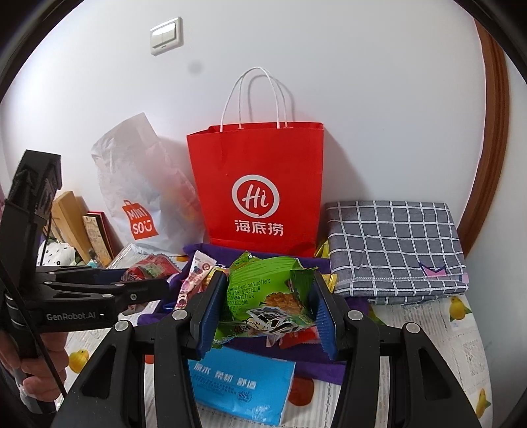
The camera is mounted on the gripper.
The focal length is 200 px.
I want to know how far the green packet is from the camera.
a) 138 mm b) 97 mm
b
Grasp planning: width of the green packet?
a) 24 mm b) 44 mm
b
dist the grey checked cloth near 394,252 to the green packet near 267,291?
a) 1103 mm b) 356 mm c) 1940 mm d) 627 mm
b
